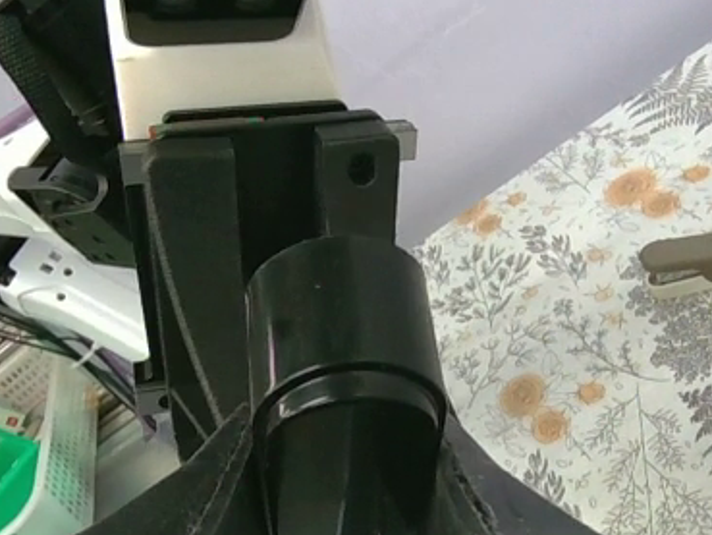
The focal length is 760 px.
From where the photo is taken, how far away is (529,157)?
33.00 inches

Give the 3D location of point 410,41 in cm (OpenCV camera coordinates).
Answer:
(5.2, -21.6, 74.6)

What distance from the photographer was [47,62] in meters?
0.25

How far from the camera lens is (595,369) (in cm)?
56.4

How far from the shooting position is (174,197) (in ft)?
0.60

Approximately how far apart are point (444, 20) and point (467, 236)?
0.684 ft

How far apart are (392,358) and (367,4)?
2.143 ft

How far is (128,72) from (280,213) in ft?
0.17

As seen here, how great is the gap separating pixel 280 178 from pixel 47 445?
677mm

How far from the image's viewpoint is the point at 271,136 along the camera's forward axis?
0.20 m

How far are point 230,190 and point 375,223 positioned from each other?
0.130 feet

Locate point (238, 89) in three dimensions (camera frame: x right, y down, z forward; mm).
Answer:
(-31, -47, 204)

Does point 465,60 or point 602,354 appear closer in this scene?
point 602,354

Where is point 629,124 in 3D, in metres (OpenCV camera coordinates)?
(0.261, -0.135, 0.733)

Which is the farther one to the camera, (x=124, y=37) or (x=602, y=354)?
(x=602, y=354)

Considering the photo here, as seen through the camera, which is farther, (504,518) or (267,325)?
(267,325)

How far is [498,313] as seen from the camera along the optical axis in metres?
0.67

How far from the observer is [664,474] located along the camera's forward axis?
18.77 inches

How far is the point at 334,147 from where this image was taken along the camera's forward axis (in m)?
0.19

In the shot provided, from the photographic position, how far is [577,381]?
56.7 centimetres

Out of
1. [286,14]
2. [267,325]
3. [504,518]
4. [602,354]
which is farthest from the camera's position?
[602,354]

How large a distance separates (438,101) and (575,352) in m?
0.32

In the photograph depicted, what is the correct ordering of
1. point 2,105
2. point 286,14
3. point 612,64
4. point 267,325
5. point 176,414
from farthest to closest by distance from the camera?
1. point 612,64
2. point 2,105
3. point 176,414
4. point 286,14
5. point 267,325
